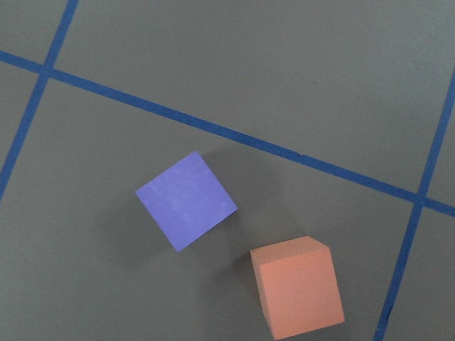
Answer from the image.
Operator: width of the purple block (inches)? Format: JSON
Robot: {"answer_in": 2.3}
